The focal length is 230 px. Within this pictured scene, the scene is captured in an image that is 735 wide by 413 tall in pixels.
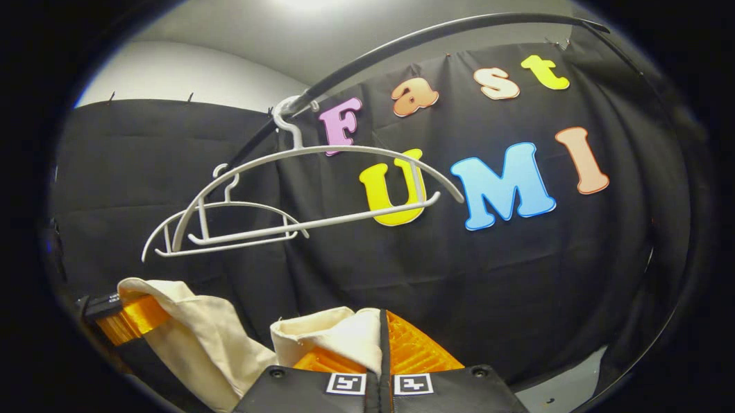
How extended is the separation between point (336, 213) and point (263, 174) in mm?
498

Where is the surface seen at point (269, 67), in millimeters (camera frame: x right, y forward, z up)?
(-1149, 1903, 1834)

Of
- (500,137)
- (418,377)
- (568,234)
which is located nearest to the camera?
(418,377)

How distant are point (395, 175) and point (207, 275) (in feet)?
2.917

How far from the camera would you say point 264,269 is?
0.915 metres

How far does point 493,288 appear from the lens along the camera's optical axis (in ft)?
2.087

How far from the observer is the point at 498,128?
71.0 cm

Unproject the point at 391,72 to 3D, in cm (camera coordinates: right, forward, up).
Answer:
(11.5, 99.8, 82.8)

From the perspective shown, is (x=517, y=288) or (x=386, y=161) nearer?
(x=517, y=288)

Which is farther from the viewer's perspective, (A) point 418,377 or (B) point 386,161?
(B) point 386,161

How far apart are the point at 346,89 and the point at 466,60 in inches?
26.94

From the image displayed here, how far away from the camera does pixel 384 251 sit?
853 mm

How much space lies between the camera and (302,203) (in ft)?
3.560

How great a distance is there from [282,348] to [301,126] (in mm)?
1339

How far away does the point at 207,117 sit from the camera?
854 mm

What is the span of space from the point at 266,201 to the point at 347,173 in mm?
458

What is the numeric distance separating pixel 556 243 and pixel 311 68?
111.69 inches

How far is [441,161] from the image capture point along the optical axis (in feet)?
2.678

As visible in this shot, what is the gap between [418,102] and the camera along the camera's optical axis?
0.898 metres

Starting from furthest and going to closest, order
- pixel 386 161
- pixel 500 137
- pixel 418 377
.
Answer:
pixel 386 161 → pixel 500 137 → pixel 418 377

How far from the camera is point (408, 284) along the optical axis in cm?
78.4

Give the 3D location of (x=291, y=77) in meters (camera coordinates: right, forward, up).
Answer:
(-0.953, 2.184, 1.808)
